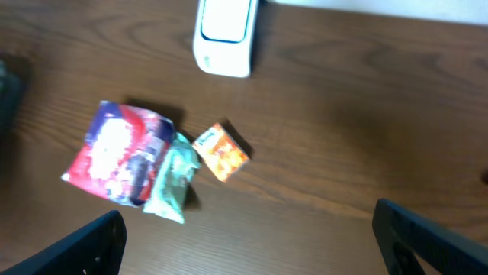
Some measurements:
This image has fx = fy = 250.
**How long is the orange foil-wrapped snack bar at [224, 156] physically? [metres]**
0.074

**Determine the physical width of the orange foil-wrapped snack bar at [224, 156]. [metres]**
0.051

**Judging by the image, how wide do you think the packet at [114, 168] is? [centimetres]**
11.6

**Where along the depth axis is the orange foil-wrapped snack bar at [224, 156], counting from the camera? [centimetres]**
35.9

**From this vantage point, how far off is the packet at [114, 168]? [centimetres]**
33.5

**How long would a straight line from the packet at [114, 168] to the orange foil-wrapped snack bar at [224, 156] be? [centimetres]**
15.0

